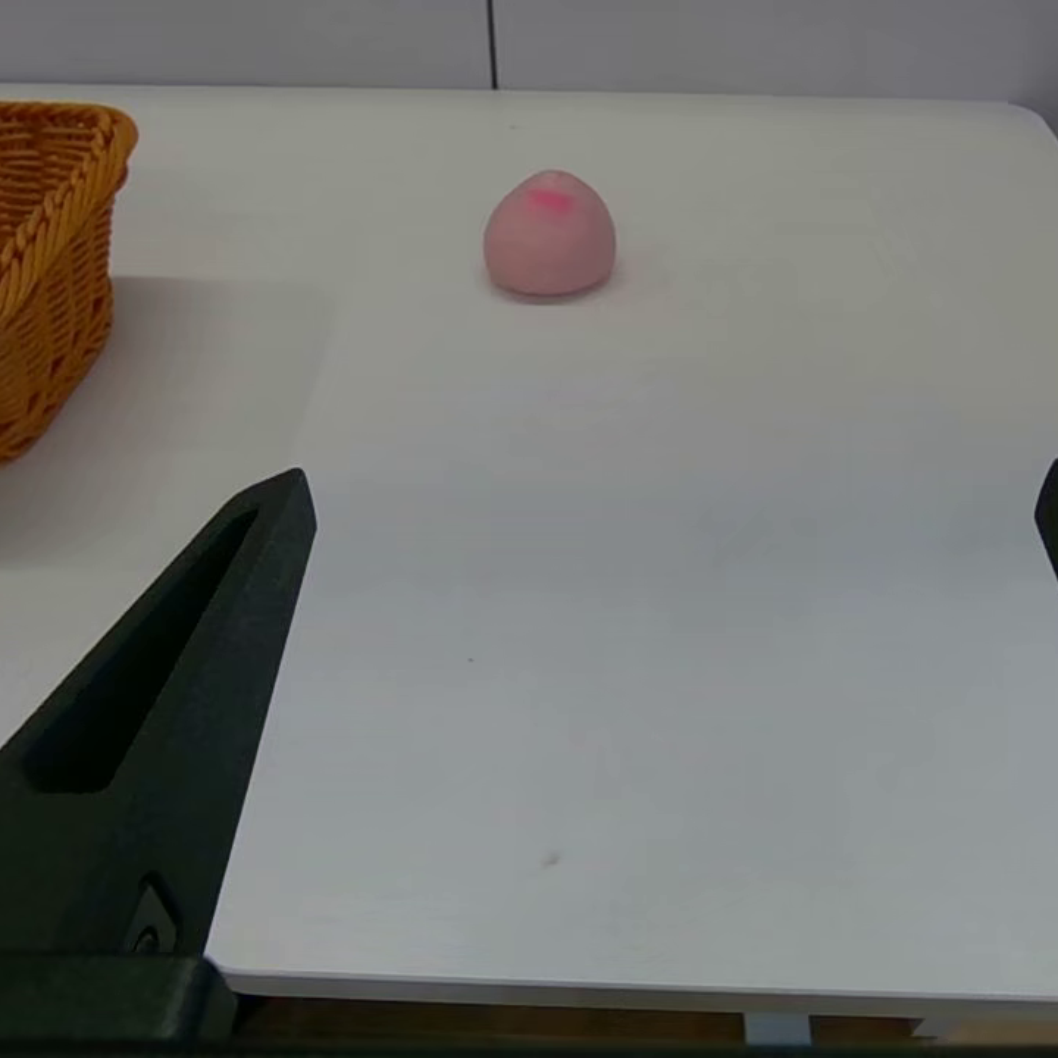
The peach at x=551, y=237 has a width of 6 centimeters.
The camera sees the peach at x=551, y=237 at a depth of 45 centimeters.
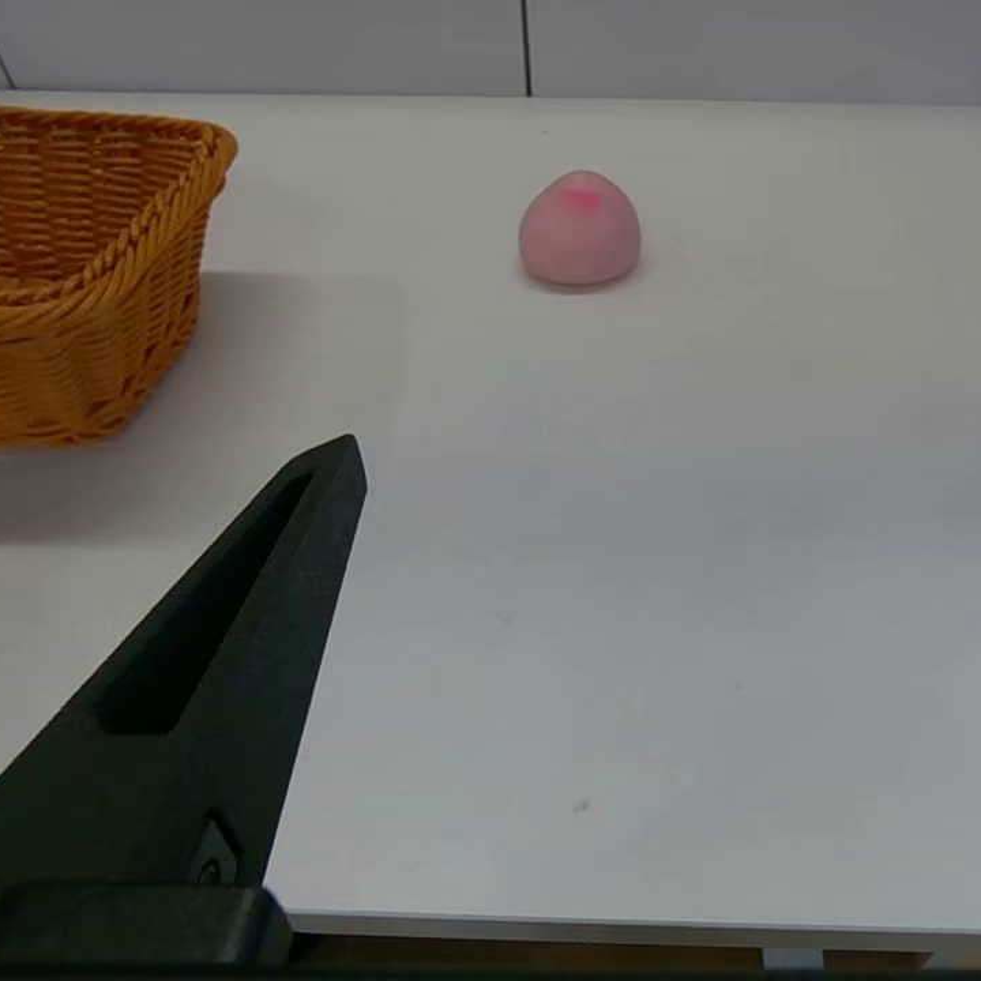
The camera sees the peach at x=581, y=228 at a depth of 45 centimeters.
